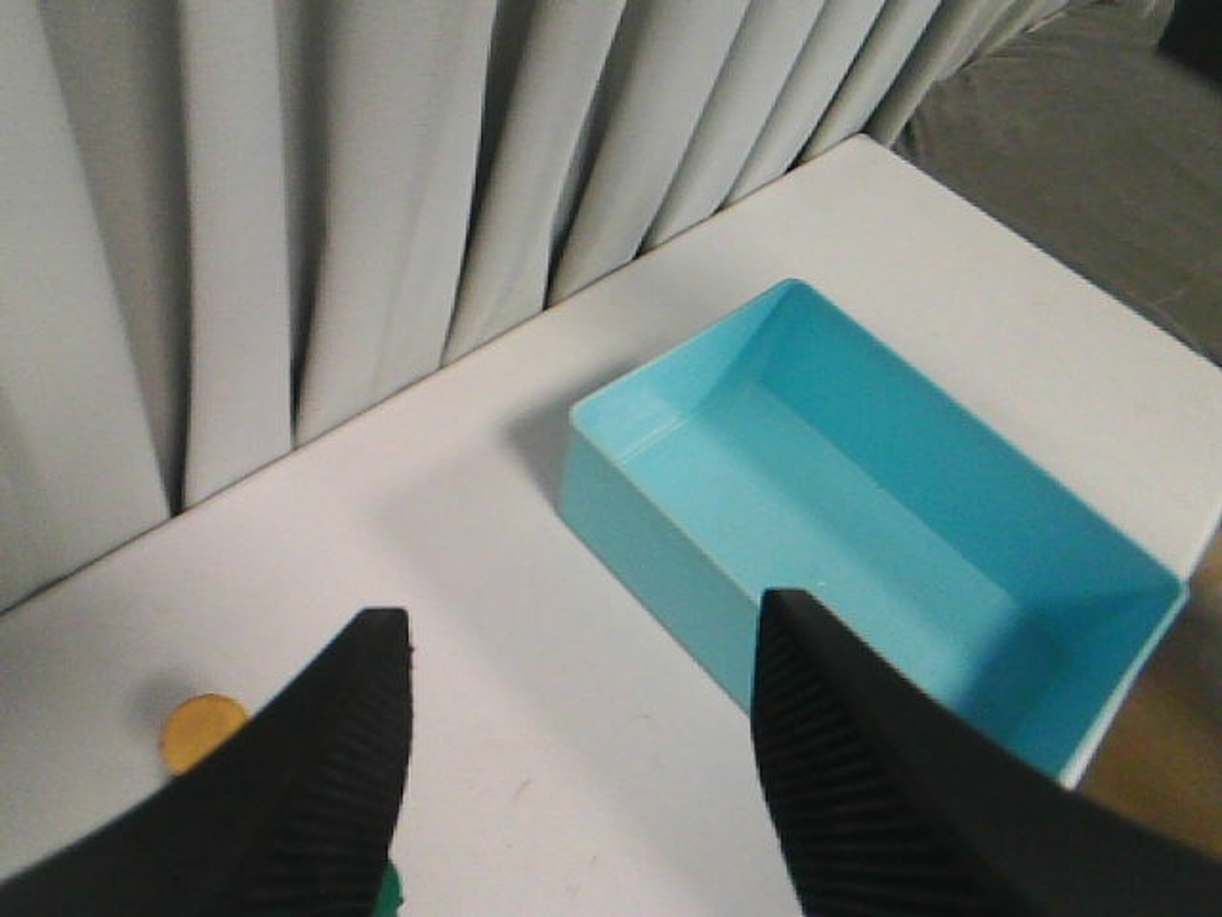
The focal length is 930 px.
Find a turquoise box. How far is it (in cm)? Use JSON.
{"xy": [778, 453], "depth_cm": 69.7}
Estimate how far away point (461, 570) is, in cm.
58.4
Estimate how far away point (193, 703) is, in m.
0.423
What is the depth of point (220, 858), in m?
0.066
